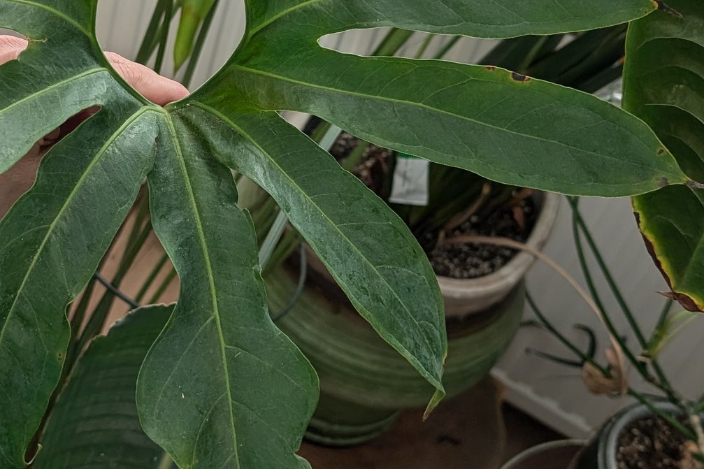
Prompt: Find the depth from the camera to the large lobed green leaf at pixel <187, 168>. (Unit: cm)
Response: about 69.2cm

